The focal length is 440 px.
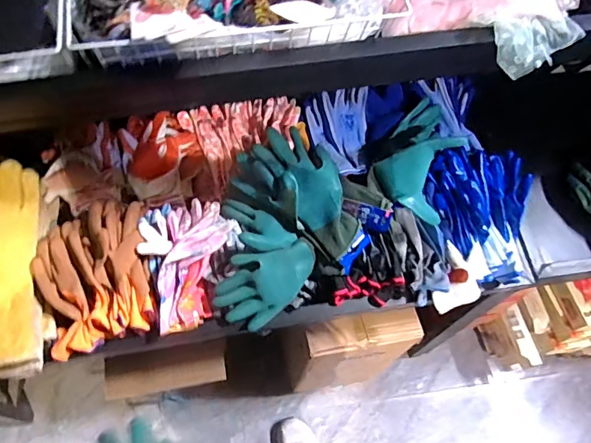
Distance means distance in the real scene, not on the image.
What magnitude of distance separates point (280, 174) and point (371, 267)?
0.224m

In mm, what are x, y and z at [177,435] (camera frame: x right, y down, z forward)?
(-333, 597, 1263)

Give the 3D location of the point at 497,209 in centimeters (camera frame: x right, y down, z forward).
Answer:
(35.7, -2.5, 82.3)

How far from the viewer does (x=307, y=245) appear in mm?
757

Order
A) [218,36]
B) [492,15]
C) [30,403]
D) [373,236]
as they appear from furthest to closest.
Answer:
1. [30,403]
2. [373,236]
3. [492,15]
4. [218,36]

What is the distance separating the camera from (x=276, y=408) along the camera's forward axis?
137.6cm

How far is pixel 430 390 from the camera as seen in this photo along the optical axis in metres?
1.408

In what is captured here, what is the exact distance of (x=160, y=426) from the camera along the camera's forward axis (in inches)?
50.49

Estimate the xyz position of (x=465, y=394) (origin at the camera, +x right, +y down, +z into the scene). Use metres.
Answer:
(0.503, 0.515, 1.418)

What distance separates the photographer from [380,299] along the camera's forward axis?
0.794 metres

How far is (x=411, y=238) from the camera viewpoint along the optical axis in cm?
80.4

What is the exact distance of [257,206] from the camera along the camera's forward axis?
2.565 ft

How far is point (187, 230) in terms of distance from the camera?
2.583 feet

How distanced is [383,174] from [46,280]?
598 mm

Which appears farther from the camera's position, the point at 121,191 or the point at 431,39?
the point at 121,191

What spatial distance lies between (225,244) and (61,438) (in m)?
0.953

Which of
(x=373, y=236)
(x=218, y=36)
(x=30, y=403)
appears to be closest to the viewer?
(x=218, y=36)

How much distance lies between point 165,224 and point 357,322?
18.04 inches

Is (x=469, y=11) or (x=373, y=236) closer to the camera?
(x=469, y=11)

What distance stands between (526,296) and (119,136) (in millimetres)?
1167

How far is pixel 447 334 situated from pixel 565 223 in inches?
24.31

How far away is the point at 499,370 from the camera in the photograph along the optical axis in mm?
1435

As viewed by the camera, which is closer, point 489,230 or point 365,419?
point 489,230
